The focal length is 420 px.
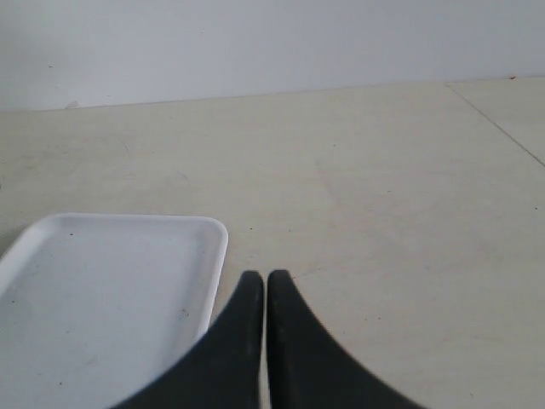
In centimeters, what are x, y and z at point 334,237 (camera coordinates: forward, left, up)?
(38.7, -5.9, -4.7)

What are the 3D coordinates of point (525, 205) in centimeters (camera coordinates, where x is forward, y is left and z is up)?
(41.5, -25.0, -1.9)

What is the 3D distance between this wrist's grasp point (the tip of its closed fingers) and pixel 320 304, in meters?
0.22

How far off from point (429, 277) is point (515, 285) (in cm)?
6.4

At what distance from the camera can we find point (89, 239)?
399 mm

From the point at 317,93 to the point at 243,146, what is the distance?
0.650ft

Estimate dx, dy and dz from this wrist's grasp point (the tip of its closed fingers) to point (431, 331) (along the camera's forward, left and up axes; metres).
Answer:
(0.182, -0.115, -0.071)

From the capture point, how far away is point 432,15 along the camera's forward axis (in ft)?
2.02

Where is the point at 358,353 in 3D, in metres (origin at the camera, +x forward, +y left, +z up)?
(0.290, -0.060, -0.114)

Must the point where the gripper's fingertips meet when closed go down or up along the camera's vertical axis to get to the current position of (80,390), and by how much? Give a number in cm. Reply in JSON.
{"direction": "down", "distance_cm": 10.1}

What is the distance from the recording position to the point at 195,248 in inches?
15.05

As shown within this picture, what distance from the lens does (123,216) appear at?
1.377 feet

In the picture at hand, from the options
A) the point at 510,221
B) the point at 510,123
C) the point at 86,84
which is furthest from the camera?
the point at 86,84

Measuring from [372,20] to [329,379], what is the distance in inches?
24.56

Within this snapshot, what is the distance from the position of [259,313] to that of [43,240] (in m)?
0.38

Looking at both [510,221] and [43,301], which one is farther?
[510,221]

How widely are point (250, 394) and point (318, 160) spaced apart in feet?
1.46

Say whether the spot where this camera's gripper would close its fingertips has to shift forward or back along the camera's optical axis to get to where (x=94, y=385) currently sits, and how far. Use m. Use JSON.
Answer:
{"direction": "forward", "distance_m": 0.158}

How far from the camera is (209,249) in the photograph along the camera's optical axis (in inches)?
14.98

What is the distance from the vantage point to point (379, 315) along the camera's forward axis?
12.37 inches

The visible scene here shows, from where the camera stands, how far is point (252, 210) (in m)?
0.42

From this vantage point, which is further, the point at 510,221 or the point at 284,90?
the point at 284,90

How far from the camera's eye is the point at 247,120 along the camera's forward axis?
1.961 feet

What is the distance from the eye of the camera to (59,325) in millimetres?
318

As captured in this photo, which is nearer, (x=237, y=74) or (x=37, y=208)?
(x=37, y=208)

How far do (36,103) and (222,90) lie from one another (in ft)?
0.92

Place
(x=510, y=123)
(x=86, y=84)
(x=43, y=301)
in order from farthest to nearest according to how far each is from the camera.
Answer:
(x=86, y=84) → (x=510, y=123) → (x=43, y=301)
